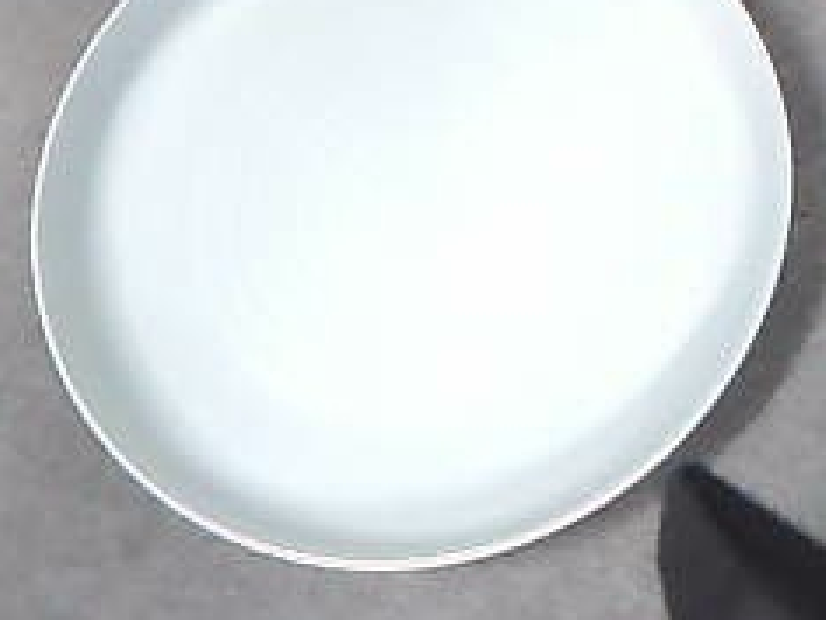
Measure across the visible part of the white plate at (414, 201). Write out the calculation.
True size ≈ 18.5 cm
Opposite edges: (33, 211), (792, 211)
Apparent size = 792 - 33 = 759 px
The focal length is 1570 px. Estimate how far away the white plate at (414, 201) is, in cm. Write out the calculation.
Distance from the camera = focal length * true size / apparent size = 1570 * 18.5 / 759 = 38.3 cm
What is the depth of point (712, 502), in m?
0.113
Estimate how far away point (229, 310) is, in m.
0.393
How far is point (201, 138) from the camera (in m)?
0.414
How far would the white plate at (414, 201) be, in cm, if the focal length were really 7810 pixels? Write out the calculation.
Distance from the camera = focal length * true size / apparent size = 7810 * 18.5 / 759 = 190.4 cm
